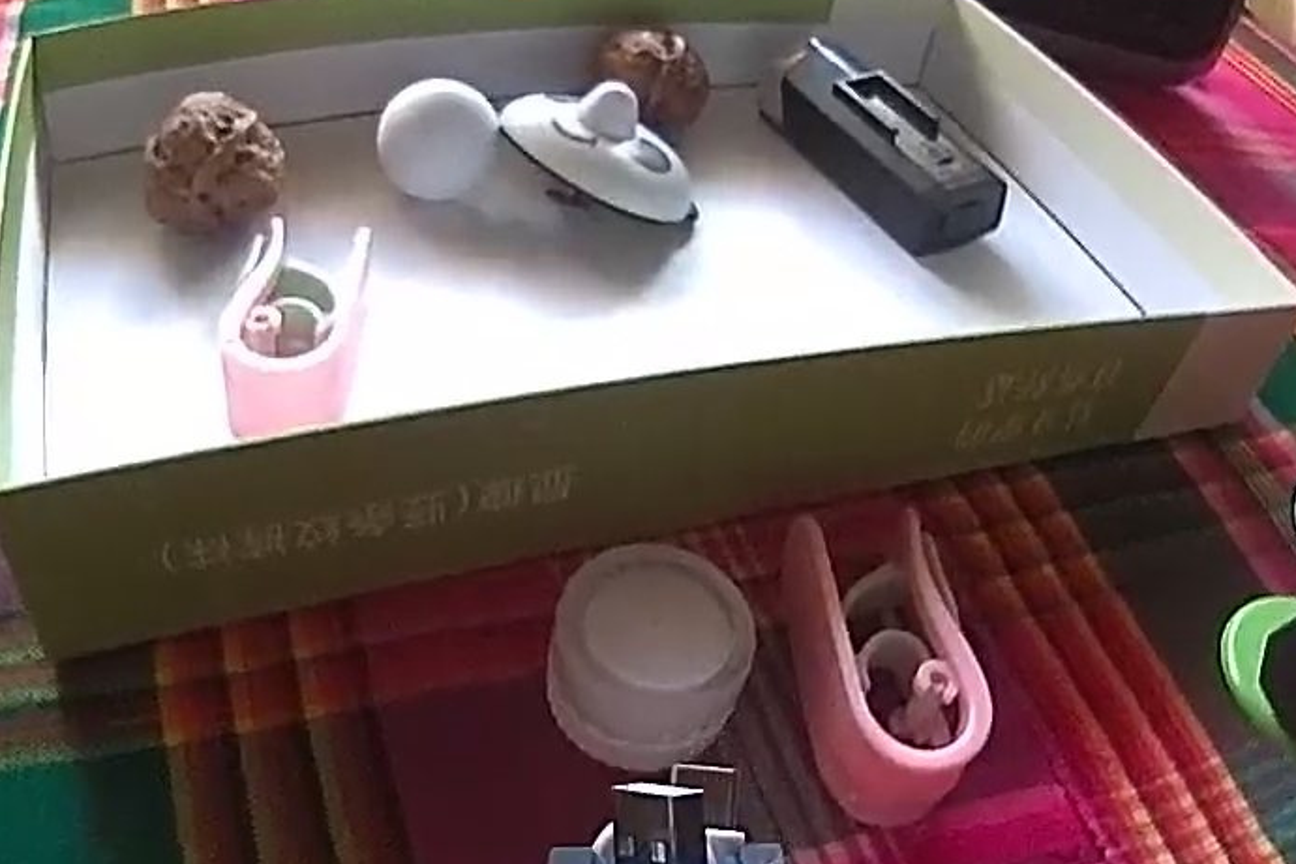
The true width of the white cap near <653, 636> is 2.7cm.
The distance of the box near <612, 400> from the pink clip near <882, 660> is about 5.4cm.
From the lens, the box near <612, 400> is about 15.5cm away.
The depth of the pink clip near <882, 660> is 16.7cm.
